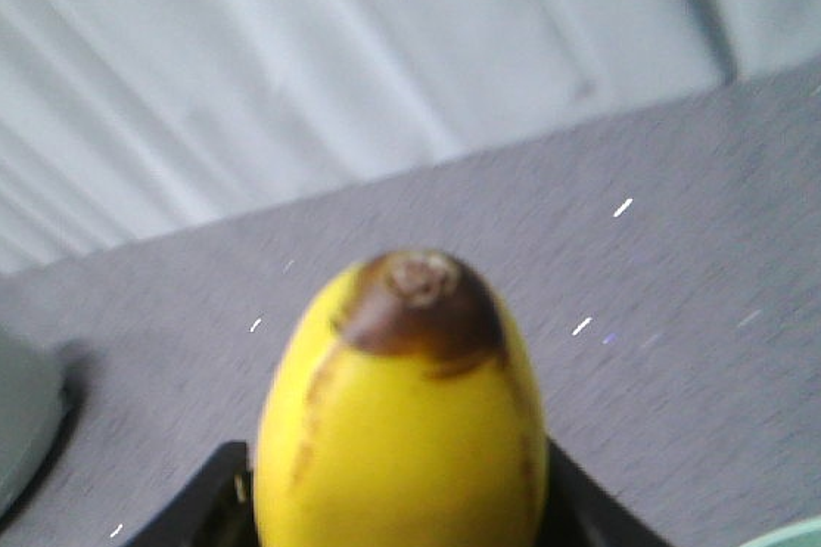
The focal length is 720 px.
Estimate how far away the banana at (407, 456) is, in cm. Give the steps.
Actual span ≈ 3.4 cm
Endpoints: (255, 456), (544, 456)
Apparent span = 544 - 255 = 289 px
Depth = focal length · actual span / apparent span = 720 · 3.4 / 289 = 8.5 cm
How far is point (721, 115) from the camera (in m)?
0.500
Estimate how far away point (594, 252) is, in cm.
48.9
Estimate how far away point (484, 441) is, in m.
0.079
